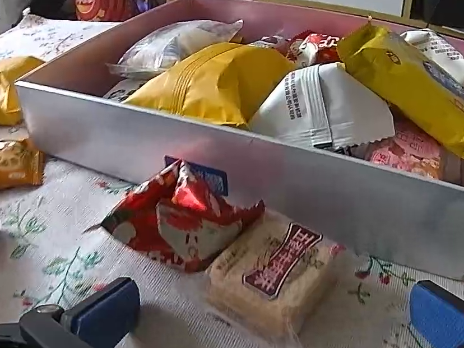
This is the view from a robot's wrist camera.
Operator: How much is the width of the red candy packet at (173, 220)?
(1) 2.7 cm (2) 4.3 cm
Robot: 2
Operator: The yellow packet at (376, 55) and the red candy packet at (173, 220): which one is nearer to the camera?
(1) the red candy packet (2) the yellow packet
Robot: 1
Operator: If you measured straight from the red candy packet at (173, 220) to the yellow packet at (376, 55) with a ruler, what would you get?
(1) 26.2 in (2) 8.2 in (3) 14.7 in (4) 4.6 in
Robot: 4
